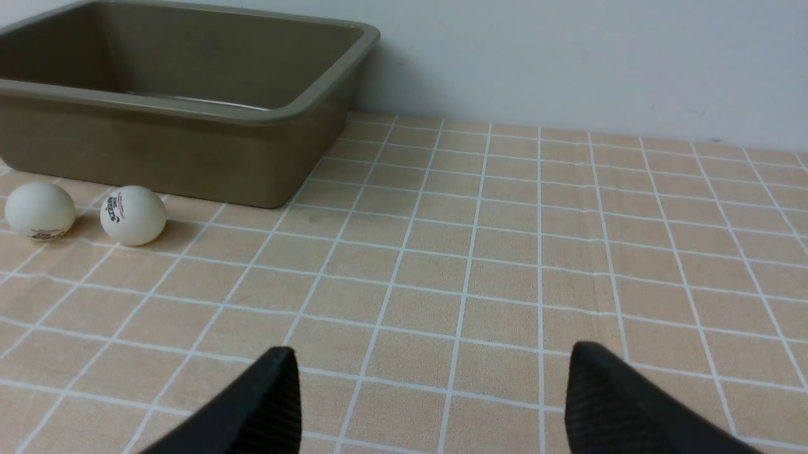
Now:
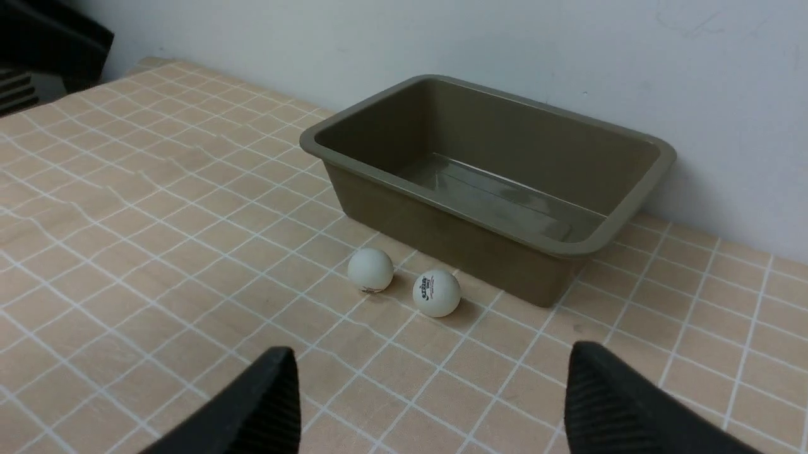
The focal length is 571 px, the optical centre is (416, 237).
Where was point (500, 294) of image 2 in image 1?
[222, 207]
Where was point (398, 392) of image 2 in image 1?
[93, 333]
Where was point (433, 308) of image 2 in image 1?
[129, 230]
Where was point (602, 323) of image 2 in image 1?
[339, 209]
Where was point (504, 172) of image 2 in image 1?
[216, 97]
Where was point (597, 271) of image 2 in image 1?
[329, 166]
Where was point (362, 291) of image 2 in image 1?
[34, 238]
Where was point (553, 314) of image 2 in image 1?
[286, 213]
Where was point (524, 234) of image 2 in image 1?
[215, 112]
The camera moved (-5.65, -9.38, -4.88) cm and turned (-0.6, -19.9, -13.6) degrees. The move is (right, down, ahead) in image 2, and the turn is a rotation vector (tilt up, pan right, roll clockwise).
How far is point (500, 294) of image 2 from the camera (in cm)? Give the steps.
Match in image 1: (222, 207)
Lens distortion: small
Corrected for the turn = (222, 207) rotated by (0.6, 19.9, 13.6) degrees = (438, 183)
Disparity in y = 183 - 294 = -111 px
Pixels from centre = 183 - 237 = -54 px
Depth = (focal length * move down - pixels from centre * move ahead) / disparity = (571 * (-9.38) - (-54) * (-4.88)) / (-111) = (-5355.98 - 263.52) / (-111) = -5619.5 / (-111) = 50.6 cm
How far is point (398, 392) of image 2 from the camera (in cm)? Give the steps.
Match in image 1: (93, 333)
Lens distortion: small
Corrected for the turn = (93, 333) rotated by (0.6, 19.9, 13.6) degrees = (308, 268)
Disparity in y = 268 - 392 = -124 px
Pixels from centre = 268 - 237 = 31 px
Depth = (focal length * move down - pixels from centre * move ahead) / disparity = (571 * (-9.38) - 31 * (-4.88)) / (-124) = (-5355.98 - (-151.28)) / (-124) = -5204.7 / (-124) = 42.0 cm
